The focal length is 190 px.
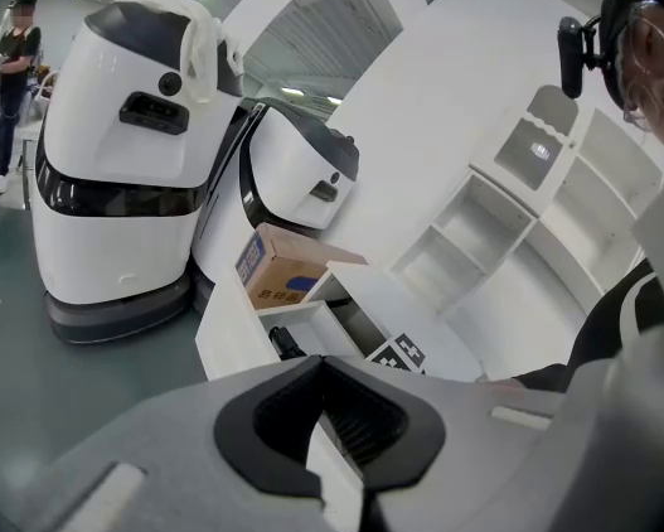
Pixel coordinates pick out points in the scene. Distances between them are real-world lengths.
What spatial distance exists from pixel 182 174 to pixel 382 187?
980 mm

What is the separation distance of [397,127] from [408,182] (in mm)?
388

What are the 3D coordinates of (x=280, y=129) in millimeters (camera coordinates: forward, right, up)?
(594, -185, 504)

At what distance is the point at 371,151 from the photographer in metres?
1.096

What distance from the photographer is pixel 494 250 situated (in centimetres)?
71.3

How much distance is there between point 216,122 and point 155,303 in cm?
70.2

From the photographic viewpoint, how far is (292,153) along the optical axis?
2.018ft

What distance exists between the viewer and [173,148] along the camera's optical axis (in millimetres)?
347

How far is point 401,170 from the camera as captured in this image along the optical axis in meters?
0.987

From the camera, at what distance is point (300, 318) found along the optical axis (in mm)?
504

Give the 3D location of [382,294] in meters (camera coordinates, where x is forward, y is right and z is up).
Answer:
(0.524, 0.142, -0.080)

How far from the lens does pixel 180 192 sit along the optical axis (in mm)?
457

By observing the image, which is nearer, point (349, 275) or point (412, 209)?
point (349, 275)

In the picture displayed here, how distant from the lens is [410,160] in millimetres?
956

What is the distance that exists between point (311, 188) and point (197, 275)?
68.5 cm

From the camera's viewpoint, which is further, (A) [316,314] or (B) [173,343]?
(B) [173,343]

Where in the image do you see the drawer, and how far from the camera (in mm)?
(251, 330), 203 mm

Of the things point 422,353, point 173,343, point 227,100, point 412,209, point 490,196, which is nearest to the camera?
point 422,353
